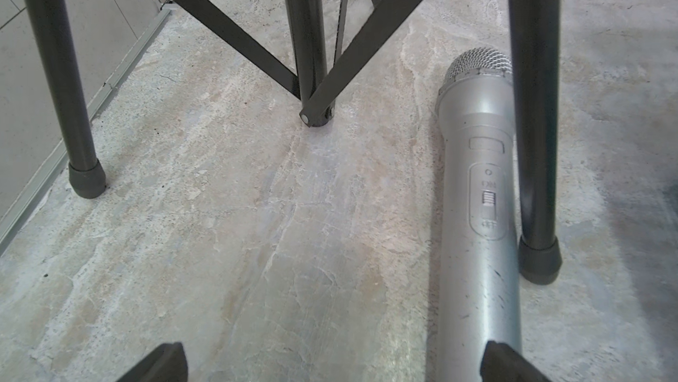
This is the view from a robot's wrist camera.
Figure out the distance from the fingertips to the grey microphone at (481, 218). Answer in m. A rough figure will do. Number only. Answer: 0.09
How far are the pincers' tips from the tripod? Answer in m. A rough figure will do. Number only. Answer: 0.14
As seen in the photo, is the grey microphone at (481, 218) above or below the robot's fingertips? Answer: above
